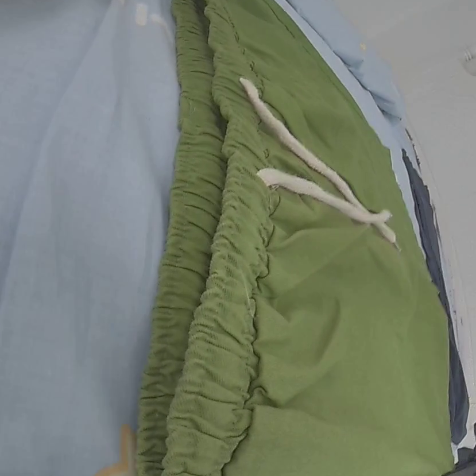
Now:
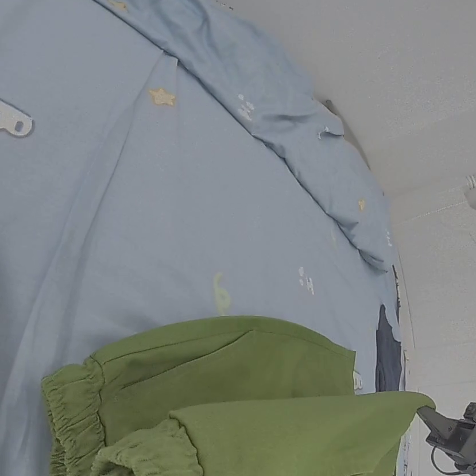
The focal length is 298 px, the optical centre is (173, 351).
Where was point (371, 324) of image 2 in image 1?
[395, 149]
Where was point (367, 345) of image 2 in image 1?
[396, 159]
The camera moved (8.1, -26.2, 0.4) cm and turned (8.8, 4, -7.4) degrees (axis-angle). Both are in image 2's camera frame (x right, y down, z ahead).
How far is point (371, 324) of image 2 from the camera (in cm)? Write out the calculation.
Same point in image 1: (395, 149)
Lens distortion: too large to triangulate
Estimated depth: about 61.7 cm
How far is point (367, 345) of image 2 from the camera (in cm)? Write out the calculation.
Same point in image 1: (396, 159)
Lens distortion: too large to triangulate
Estimated depth: about 56.9 cm
